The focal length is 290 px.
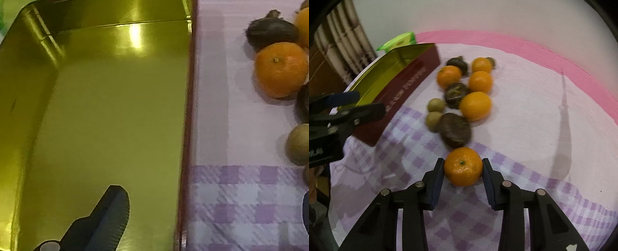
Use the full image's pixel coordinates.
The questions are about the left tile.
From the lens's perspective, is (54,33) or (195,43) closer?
(195,43)

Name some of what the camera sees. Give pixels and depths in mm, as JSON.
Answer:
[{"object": "gold tin", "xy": [64, 124], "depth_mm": 234}]

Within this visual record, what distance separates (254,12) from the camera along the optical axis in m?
0.25

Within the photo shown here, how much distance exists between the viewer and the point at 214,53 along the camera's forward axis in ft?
0.78

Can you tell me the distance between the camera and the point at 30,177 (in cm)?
21.8

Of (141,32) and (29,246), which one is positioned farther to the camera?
(141,32)

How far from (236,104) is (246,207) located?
3.07 inches

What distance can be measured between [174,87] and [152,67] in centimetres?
3.0

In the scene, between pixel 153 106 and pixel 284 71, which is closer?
pixel 284 71

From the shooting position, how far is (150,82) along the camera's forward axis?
0.23 m

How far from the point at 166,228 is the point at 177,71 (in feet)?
0.41

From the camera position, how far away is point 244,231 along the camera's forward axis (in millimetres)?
164

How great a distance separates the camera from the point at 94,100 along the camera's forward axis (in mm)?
237

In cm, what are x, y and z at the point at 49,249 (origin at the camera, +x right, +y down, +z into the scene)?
(-3.4, 3.8, 7.9)

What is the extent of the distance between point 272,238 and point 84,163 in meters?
0.14

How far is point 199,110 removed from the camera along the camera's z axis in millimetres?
213

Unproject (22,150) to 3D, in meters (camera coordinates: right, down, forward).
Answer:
(-0.116, 0.022, 0.232)

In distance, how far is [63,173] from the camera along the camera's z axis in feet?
0.70
